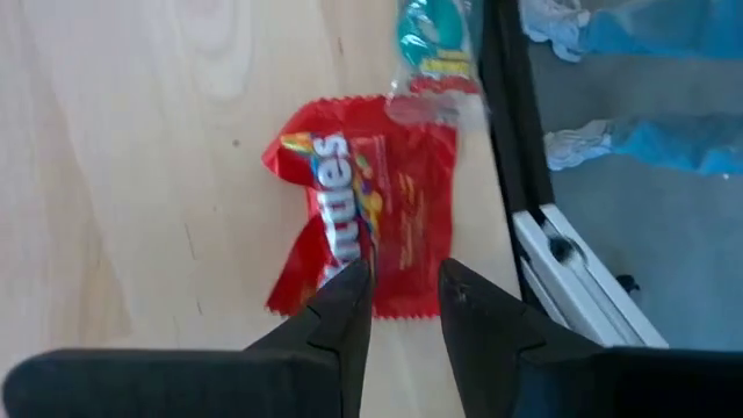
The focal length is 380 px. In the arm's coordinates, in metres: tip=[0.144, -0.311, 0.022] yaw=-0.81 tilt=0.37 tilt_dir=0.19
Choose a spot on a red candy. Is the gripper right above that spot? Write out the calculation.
Red candy: pixel (370, 203)
Going straight down, the gripper lands at: (391, 265)
Offset right in the picture ≈ -0.008 m
Offset up in the picture ≈ 0.021 m
Picture right, in the arm's axes = (cos(yaw), sin(yaw)) = (cos(-0.81), sin(-0.81)) = (0.689, -0.724)
Picture up, in the arm's axes = (-sin(yaw), cos(yaw)) = (0.724, 0.689)
Move = offset right × picture right + offset up × picture up = -0.008 × (0.689, -0.724) + 0.021 × (0.724, 0.689) = (0.010, 0.020) m
Goal = tip + move = (0.144, -0.311) + (0.010, 0.020) = (0.154, -0.291) m
Length of the move = √(0.010² + 0.020²) = 0.022 m
Lined up (within 0.02 m)? 0.022 ≥ 0.02, so no
